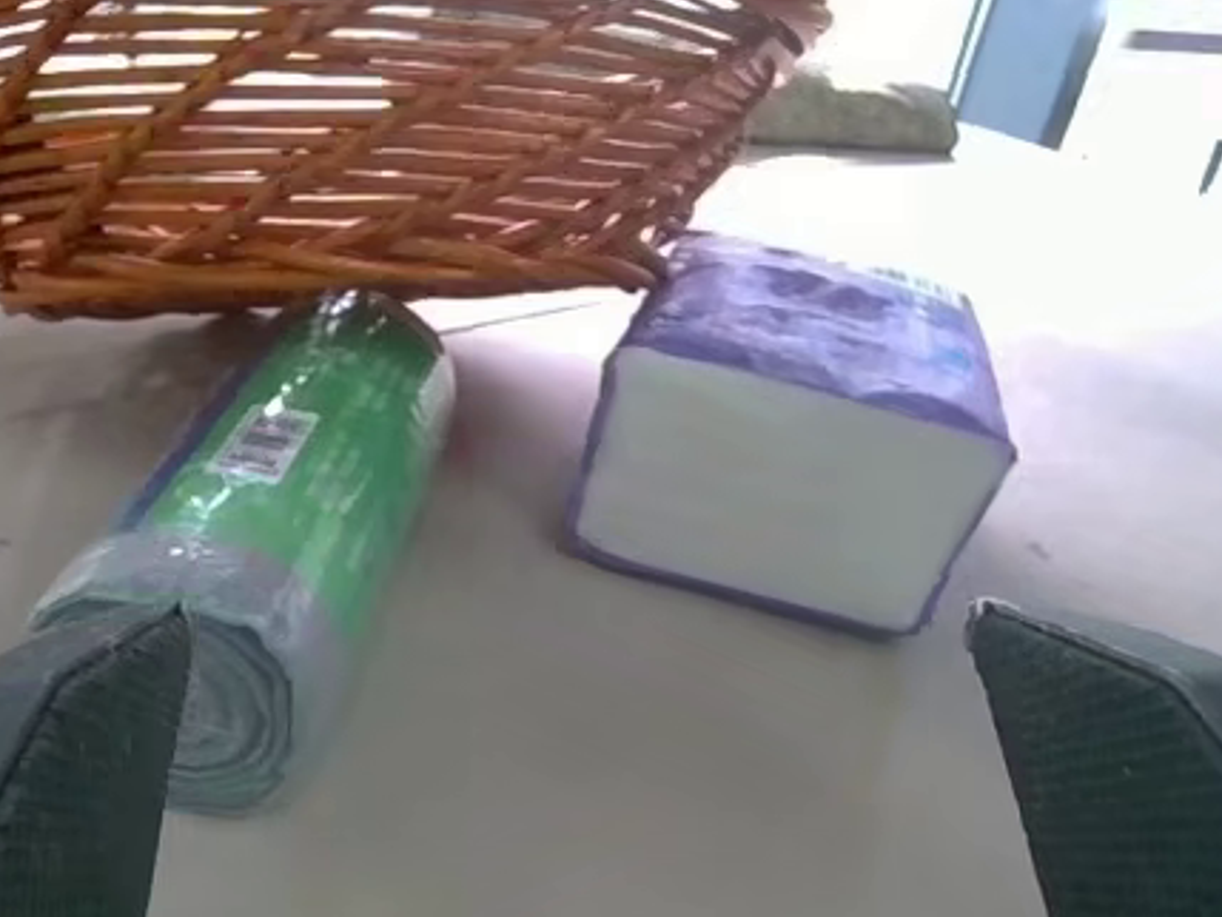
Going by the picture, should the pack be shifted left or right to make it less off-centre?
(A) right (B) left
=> (B) left
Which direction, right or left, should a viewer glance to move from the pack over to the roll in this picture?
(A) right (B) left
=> (B) left
